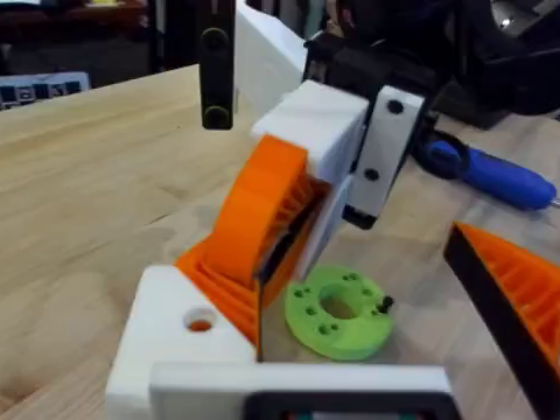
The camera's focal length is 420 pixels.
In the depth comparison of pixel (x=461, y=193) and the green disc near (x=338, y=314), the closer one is the green disc near (x=338, y=314).
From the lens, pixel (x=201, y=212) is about 45.1 centimetres away.
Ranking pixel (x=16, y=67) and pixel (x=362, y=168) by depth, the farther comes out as pixel (x=16, y=67).
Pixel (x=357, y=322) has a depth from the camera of 34.1 centimetres.
